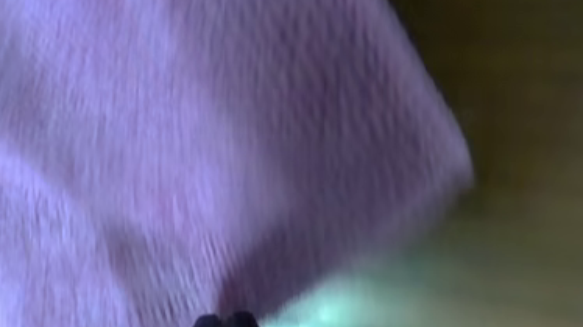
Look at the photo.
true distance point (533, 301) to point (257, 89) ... 6.5 centimetres
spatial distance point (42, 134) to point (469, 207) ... 8.8 centimetres
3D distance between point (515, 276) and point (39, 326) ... 11.0 centimetres
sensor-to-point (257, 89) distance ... 9.5 centimetres
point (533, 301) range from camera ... 10.1 centimetres
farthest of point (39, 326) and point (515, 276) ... point (39, 326)
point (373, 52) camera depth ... 9.0 centimetres
